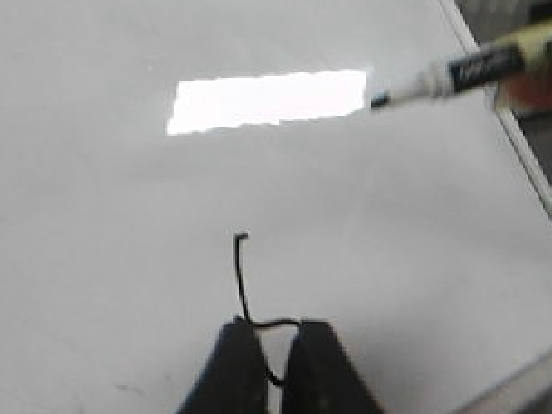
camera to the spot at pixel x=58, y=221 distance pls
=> 0.323 m
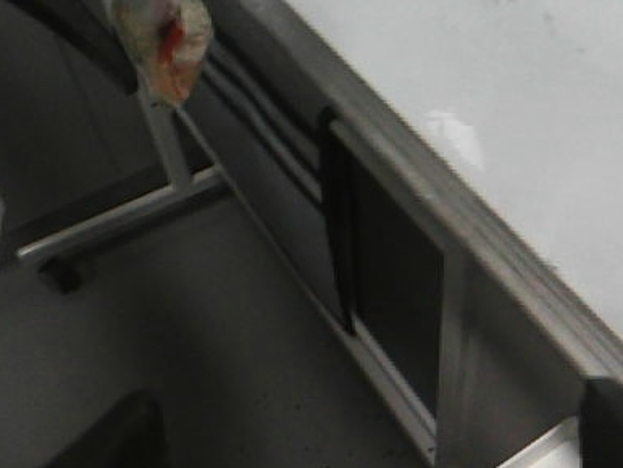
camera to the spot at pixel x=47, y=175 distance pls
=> 1.262 m
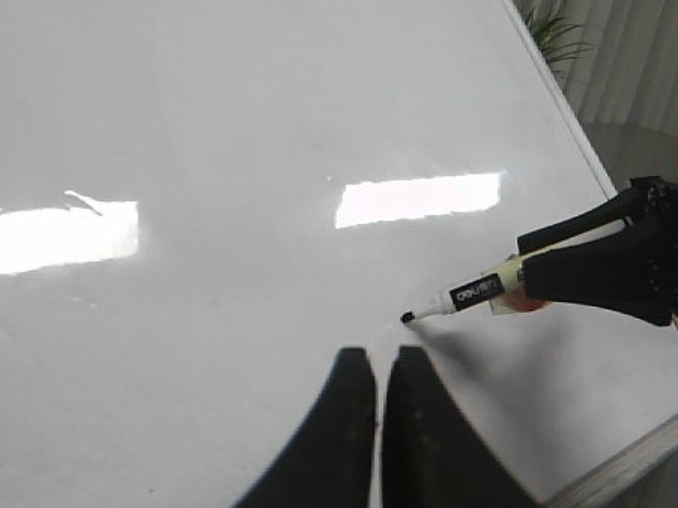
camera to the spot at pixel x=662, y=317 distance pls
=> 0.364 m
